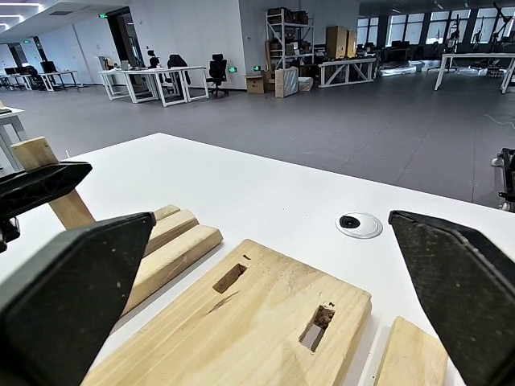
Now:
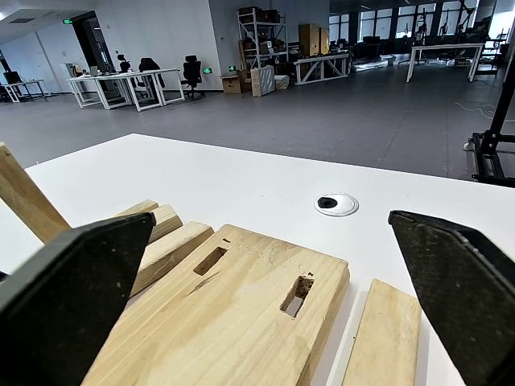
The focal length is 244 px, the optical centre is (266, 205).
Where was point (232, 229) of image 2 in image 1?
[252, 245]
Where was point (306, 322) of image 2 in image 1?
[325, 358]
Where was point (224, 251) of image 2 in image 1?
[244, 269]
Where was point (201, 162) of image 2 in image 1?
[223, 167]
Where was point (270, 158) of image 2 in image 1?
[292, 168]
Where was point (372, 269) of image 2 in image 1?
[395, 302]
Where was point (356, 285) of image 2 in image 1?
[377, 318]
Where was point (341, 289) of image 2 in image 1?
[363, 323]
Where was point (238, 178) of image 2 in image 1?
[259, 188]
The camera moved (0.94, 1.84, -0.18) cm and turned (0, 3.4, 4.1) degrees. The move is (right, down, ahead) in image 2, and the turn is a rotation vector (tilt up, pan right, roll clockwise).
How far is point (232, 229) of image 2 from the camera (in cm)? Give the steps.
In image 1: (252, 245)
Lens distortion: small
Corrected for the turn = (252, 245) rotated by (0, -3.4, -4.1) degrees = (240, 247)
Parallax in y = 247 - 229 = 18 px
Pixels from centre = 247 - 205 = 42 px
Depth = (focal length * move down - pixels from centre * move ahead) / parallax = (244 * 1.84 - 42 * (-0.18)) / 18 = (448.96 - (-7.56)) / 18 = 456.52 / 18 = 25.4 cm
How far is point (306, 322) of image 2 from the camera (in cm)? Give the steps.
In image 1: (325, 358)
Lens distortion: small
Corrected for the turn = (325, 358) rotated by (0, -3.4, -4.1) degrees = (320, 352)
Parallax in y = 352 - 322 = 30 px
Pixels from centre = 352 - 205 = 147 px
Depth = (focal length * move down - pixels from centre * move ahead) / parallax = (244 * 1.84 - 147 * (-0.18)) / 30 = (448.96 - (-26.46)) / 30 = 475.42 / 30 = 15.8 cm
